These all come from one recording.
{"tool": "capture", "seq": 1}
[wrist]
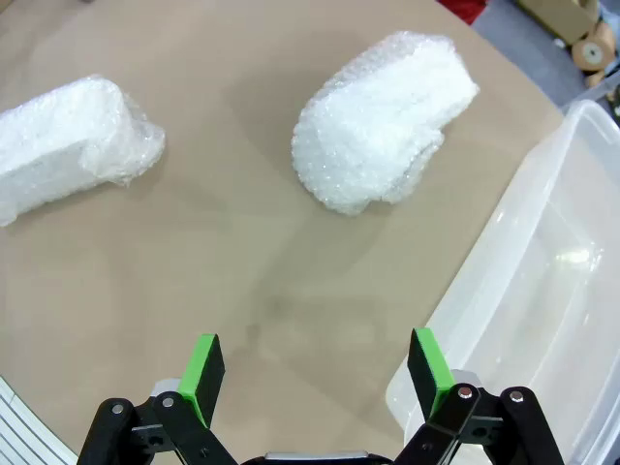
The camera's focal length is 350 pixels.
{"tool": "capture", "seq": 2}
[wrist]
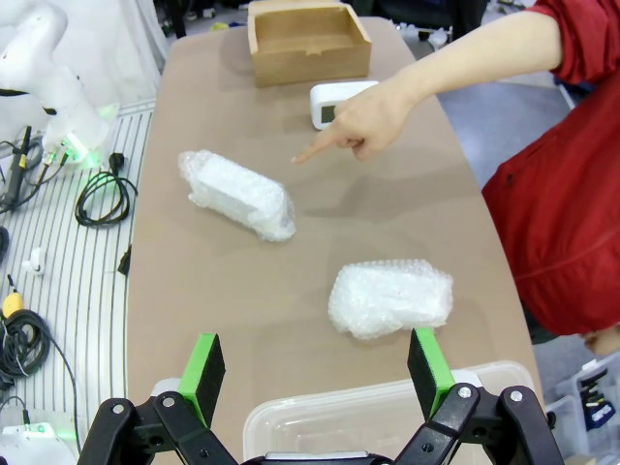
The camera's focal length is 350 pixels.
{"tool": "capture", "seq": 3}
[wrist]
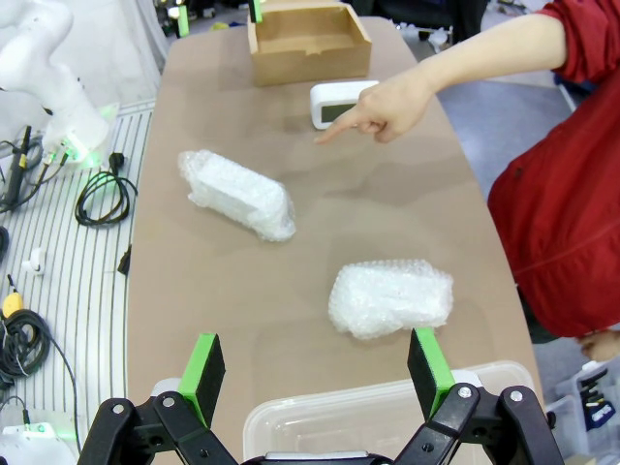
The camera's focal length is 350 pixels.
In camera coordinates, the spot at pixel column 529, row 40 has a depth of 36.5 cm.
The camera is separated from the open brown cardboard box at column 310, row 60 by 64.8 cm.
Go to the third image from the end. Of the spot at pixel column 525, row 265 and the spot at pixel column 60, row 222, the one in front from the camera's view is the spot at pixel column 60, row 222.
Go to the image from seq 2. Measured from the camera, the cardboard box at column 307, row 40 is 77.1 cm away.
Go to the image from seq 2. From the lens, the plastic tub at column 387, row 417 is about 41.4 cm away.
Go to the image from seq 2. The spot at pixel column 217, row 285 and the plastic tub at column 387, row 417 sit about 30.0 cm from each other.
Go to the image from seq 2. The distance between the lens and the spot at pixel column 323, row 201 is 55.9 cm.
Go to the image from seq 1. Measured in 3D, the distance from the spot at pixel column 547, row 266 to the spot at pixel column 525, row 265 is 3.4 cm.
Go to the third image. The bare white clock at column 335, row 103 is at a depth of 57.4 cm.
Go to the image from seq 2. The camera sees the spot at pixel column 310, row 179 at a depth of 57.9 cm.
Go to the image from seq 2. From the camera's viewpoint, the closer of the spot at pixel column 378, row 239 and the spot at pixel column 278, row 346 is the spot at pixel column 278, row 346.
